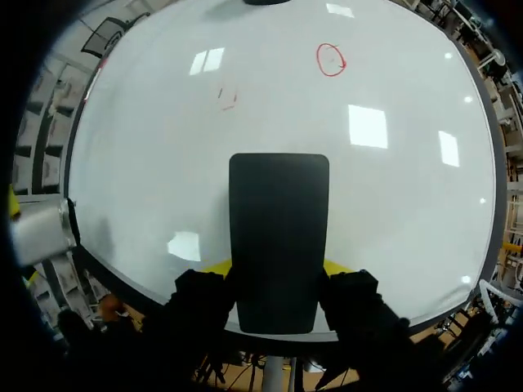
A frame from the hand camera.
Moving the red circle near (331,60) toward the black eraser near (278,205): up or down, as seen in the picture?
down
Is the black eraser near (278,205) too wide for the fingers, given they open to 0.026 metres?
yes
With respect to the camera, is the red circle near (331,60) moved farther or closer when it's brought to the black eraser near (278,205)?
closer
